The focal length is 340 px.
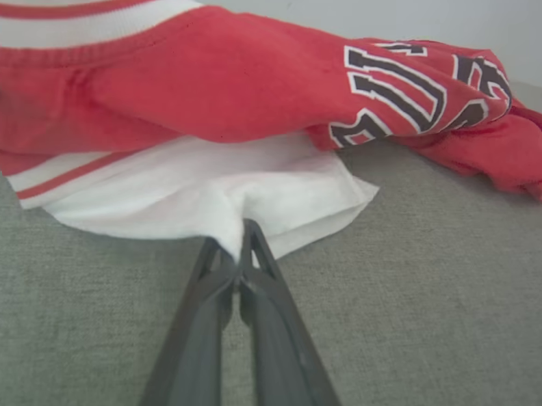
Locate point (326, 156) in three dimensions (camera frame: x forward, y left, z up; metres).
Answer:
(0.174, -0.028, 0.023)

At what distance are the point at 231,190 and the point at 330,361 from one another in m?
0.077

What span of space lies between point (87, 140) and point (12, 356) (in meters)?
0.078

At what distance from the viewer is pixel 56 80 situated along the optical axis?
0.097 m

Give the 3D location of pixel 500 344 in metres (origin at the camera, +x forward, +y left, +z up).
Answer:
(0.162, -0.107, -0.067)

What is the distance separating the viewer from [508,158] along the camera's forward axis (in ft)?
0.733

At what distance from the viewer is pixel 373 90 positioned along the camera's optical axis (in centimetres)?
15.1

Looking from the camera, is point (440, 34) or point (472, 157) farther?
point (440, 34)

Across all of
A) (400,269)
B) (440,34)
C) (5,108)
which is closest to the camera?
(5,108)

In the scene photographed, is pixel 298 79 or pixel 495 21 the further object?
pixel 495 21

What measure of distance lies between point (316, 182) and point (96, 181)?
0.317 ft

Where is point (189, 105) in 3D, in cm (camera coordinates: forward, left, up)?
(11.6, 2.9, 3.5)

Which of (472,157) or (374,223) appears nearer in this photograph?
(374,223)

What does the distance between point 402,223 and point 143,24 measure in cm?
15.8

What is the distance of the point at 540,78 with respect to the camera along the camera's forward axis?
798 mm

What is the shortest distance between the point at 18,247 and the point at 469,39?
0.804 metres

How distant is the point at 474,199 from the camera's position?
0.746ft

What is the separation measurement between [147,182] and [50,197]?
40 millimetres

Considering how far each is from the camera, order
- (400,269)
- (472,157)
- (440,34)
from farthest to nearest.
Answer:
(440,34) → (472,157) → (400,269)

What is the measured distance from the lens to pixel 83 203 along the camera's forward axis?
0.127m

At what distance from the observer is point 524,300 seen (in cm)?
18.6

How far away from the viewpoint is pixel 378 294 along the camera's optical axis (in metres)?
0.156

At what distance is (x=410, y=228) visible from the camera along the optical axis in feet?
0.623
